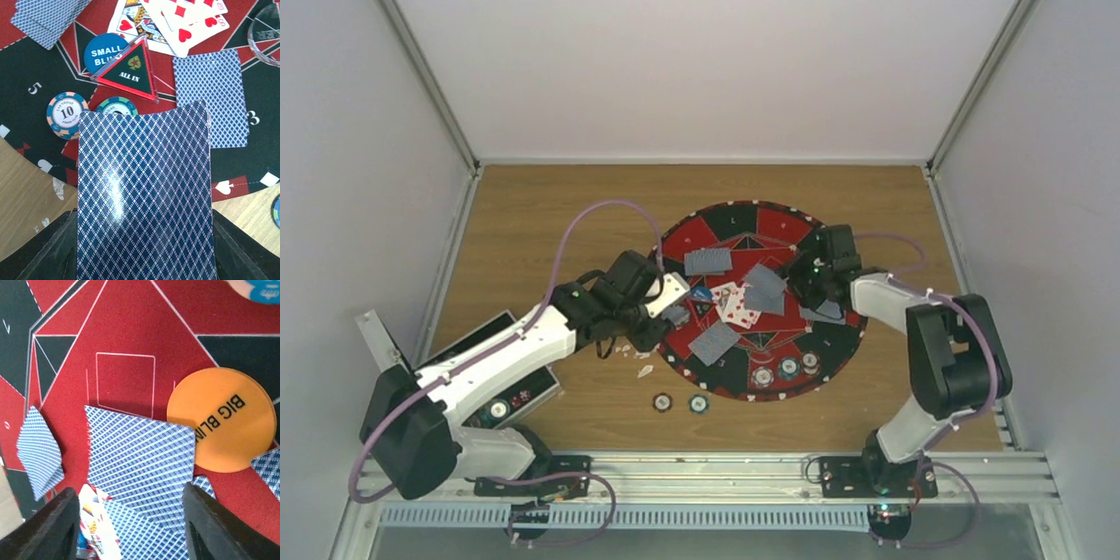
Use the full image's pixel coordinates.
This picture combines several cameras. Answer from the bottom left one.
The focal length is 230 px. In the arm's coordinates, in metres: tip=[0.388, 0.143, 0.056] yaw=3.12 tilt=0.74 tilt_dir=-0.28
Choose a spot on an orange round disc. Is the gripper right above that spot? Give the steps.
Orange round disc: at (221, 420)
Spot straight below the gripper: (177, 466)
Error right in the image ≈ 0.021 m
Error up in the image ≈ 0.030 m
Image right, in the arm's axes = (cos(yaw), sin(yaw)) = (cos(3.12), sin(3.12)) = (-1.000, 0.022)
Image up, in the arm's axes = (-sin(yaw), cos(yaw)) = (-0.022, -1.000)
Move = error right · image right + error up · image up = 0.021 · (-1.000, 0.022) + 0.030 · (-0.022, -1.000) = (-0.022, -0.030) m
New position = tip + move = (0.388, 0.143) + (-0.022, -0.030) = (0.366, 0.113) m
Distance to move = √((-0.022)² + (-0.030)²) = 0.037 m
Lined up (within 0.02 m)? 0.037 ≥ 0.02, so no
